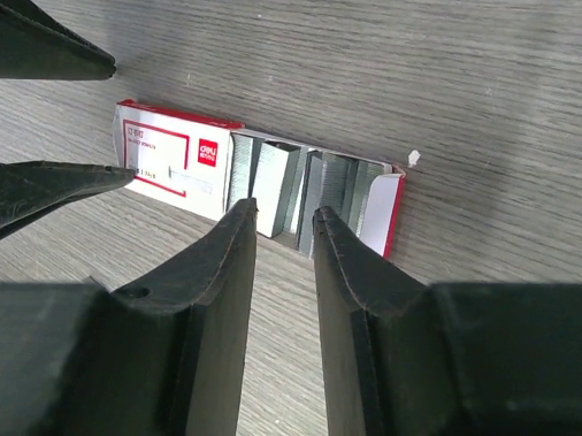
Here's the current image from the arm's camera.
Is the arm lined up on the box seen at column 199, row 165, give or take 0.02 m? No
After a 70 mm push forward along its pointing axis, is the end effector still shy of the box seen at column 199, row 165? No
